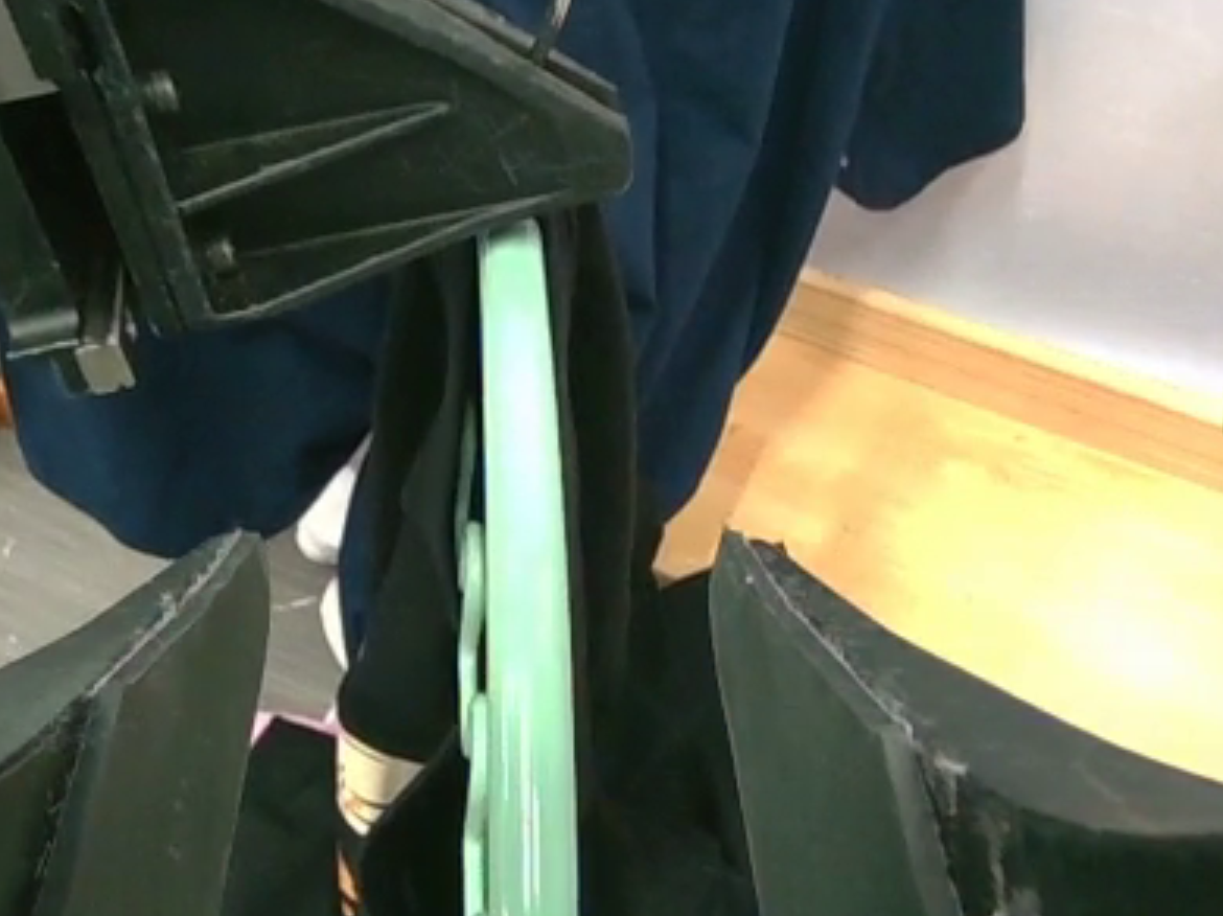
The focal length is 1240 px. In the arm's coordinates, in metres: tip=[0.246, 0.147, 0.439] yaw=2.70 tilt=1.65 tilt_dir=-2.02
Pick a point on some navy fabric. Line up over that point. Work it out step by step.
Navy fabric: at (794, 14)
Spot straight below the gripper: (508, 679)
Gap right in the image ≈ 0.113 m
Gap up in the image ≈ 0.400 m
Image right, in the arm's axes = (cos(yaw), sin(yaw)) = (cos(2.70), sin(2.70)) = (-0.904, 0.427)
Image up, in the arm's axes = (-sin(yaw), cos(yaw)) = (-0.427, -0.904)
Move = gap right × image right + gap up × image up = 0.113 × (-0.904, 0.427) + 0.400 × (-0.427, -0.904) = (-0.273, -0.313) m
Goal = tip + move = (0.246, 0.147) + (-0.273, -0.313) = (-0.027, -0.166) m
Distance to move = √((-0.273)² + (-0.313)²) = 0.415 m
Lined up before the move (within 0.02 m)? 0.415 ≥ 0.02, so no
